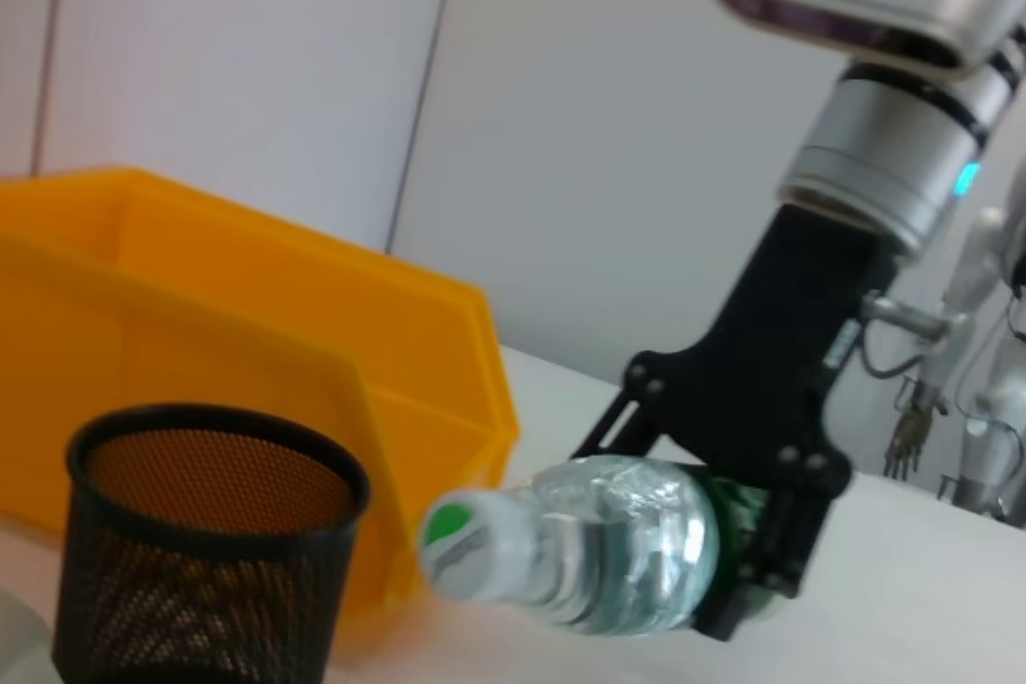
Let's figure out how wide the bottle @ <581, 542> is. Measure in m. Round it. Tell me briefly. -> The bottle @ <581, 542> is roughly 0.05 m across.
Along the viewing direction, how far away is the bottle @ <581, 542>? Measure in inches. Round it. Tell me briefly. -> The distance between the lens and the bottle @ <581, 542> is 13 in.
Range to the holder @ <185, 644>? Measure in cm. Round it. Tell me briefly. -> The estimated depth of the holder @ <185, 644> from the camera is 30 cm.
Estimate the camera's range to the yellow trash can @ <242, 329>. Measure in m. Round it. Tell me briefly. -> From where the picture was taken, the yellow trash can @ <242, 329> is about 0.39 m away.
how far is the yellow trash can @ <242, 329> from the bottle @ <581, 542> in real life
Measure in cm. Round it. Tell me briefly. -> Between the bottle @ <581, 542> and the yellow trash can @ <242, 329>, the distance is 15 cm.
